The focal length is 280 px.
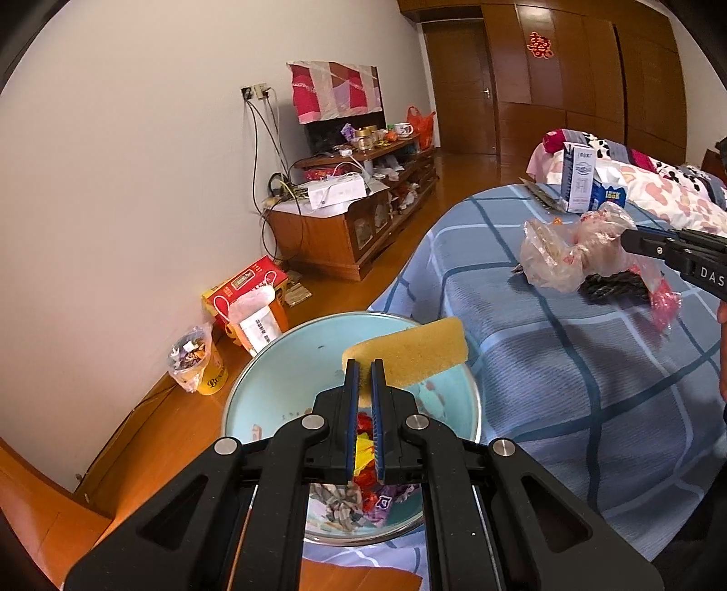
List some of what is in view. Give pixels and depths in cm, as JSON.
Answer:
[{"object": "basin", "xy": [255, 387], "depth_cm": 25.6}]

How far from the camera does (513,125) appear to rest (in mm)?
2512

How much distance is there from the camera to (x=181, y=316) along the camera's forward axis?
104.2cm

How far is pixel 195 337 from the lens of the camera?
96.3 centimetres

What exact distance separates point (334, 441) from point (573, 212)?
1.812 ft

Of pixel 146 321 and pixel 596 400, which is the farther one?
pixel 146 321

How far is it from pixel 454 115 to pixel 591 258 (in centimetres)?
411.0

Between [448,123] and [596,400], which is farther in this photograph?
[448,123]

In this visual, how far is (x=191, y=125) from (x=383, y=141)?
106.6 cm

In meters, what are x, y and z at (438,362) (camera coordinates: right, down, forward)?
(0.041, 0.035, 0.148)

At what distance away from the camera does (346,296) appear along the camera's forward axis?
131.3cm

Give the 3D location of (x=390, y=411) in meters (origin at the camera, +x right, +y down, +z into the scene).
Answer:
(0.008, 0.036, 0.084)

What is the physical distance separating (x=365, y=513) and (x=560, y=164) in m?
1.61

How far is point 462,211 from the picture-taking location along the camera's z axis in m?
0.42

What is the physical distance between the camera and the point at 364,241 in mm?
1347

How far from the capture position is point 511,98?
2.28 meters

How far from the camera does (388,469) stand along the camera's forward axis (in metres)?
0.06

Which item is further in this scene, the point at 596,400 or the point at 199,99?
the point at 199,99
